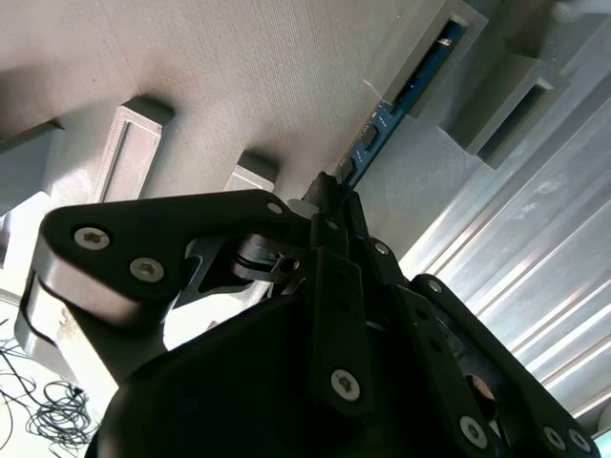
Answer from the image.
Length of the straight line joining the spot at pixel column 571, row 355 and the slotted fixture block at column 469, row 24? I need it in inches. About 8.4 in, straight-line.
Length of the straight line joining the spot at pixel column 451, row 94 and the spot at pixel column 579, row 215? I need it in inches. About 3.6 in, straight-line.
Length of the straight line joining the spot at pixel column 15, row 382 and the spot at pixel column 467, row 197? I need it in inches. About 67.9 in, straight-line.
